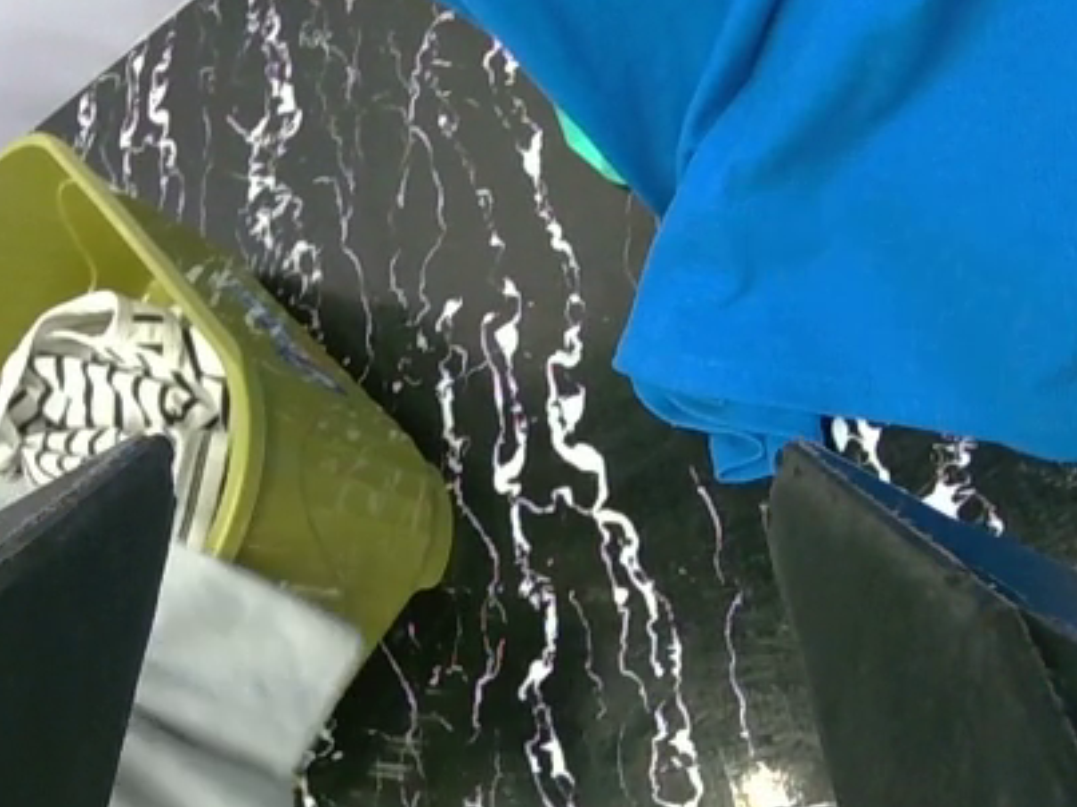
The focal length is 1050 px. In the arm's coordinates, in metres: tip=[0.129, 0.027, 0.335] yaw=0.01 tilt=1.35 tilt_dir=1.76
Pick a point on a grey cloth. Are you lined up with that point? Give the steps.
Grey cloth: at (263, 693)
Going straight down, the gripper lands at: (1006, 657)
Error right in the image ≈ -0.249 m
Error up in the image ≈ -0.008 m
Image right, in the arm's axes = (cos(yaw), sin(yaw)) = (cos(0.01), sin(0.01)) = (1.000, 0.010)
Image up, in the arm's axes = (-sin(yaw), cos(yaw)) = (-0.010, 1.000)
Move = error right · image right + error up · image up = -0.249 · (1.000, 0.010) + (-0.008) · (-0.010, 1.000) = (-0.249, -0.010) m
Goal = tip + move = (0.129, 0.027) + (-0.249, -0.010) = (-0.120, 0.017) m
Distance to move = √((-0.249)² + (-0.010)²) = 0.249 m
Lined up (within 0.02 m)? 0.249 ≥ 0.02, so no
